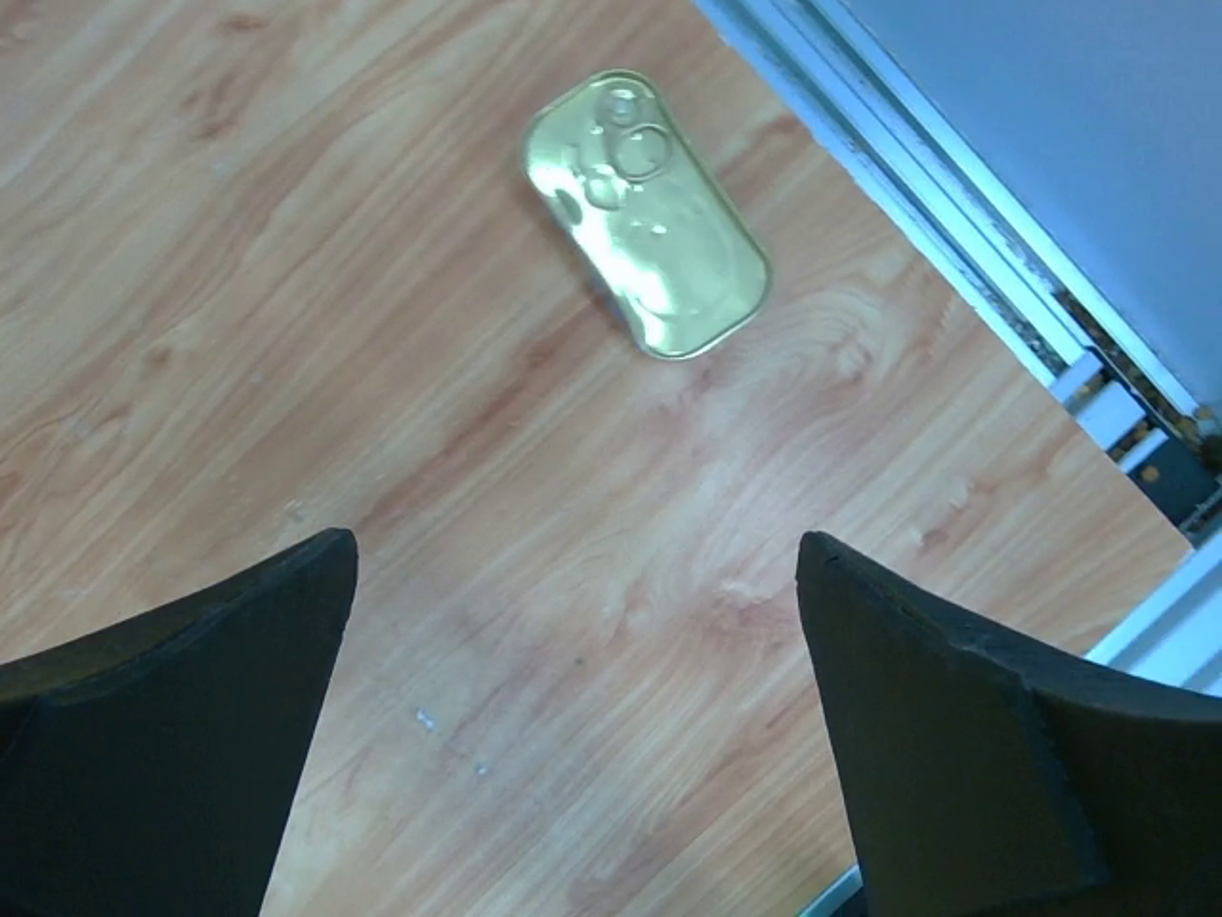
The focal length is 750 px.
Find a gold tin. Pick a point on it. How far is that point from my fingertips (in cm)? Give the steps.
Where the fingertips would meet: at (573, 551), depth ≈ 14.9 cm
Gold tin: at (608, 157), depth ≈ 25.9 cm
Forward = object depth - fingertip depth = 25.9 - 14.9 = 11.0 cm
Right of the fingertips ≈ 0.7 cm
Down from the fingertips ≈ -12.3 cm
Straight-line distance = sqrt(forward^2 + right^2 + down^2) = sqrt(11.0^2 + 0.7^2 + (-12.3)^2) = 16.5 cm
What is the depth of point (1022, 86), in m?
0.296
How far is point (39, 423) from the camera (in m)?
0.313
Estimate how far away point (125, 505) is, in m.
0.316
